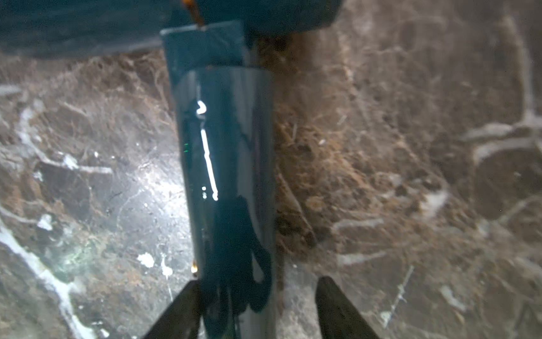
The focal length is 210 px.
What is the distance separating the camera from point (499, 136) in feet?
0.32

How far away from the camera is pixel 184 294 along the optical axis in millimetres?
81

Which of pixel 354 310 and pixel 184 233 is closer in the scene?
pixel 354 310

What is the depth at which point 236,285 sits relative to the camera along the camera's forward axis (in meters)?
0.08

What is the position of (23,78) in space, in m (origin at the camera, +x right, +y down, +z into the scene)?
(-0.129, -0.044, 0.103)

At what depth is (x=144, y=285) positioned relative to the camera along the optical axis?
0.389 feet

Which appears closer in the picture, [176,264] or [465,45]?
[465,45]

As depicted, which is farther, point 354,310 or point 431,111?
point 431,111

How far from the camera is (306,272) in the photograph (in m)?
0.11

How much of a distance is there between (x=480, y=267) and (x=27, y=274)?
250 mm

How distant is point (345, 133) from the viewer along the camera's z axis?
0.328 ft

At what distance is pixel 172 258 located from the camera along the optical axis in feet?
0.38

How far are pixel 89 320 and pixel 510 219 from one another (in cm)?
23.1

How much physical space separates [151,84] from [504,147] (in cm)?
16.2

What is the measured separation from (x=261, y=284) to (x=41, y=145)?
13.5cm

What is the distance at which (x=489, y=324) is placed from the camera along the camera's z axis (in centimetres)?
11.1

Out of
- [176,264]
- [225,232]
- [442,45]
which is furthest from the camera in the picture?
[176,264]

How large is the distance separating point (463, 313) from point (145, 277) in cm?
16.7

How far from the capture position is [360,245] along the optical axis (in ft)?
0.35

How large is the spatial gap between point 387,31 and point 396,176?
5.9cm

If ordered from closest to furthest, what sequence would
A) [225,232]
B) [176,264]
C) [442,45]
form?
1. [225,232]
2. [442,45]
3. [176,264]

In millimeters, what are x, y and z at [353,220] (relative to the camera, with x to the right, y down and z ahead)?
(40, 23, 106)

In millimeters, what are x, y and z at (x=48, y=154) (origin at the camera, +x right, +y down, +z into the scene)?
(-122, -7, 109)
